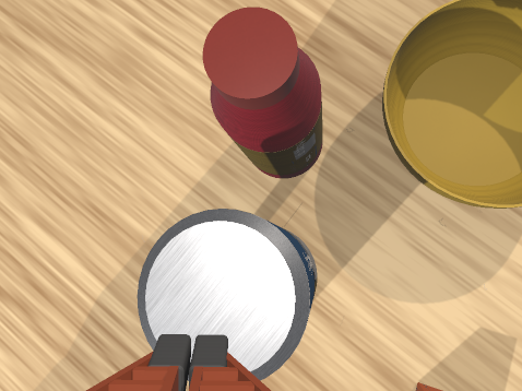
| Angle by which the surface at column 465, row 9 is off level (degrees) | 84 |
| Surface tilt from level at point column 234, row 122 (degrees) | 72 |
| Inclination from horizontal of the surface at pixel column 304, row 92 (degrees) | 72 |
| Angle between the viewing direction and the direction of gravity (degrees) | 9 |
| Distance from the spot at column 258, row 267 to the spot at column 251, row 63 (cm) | 6.2 |
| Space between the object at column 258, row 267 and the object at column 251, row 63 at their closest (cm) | 2.7 |
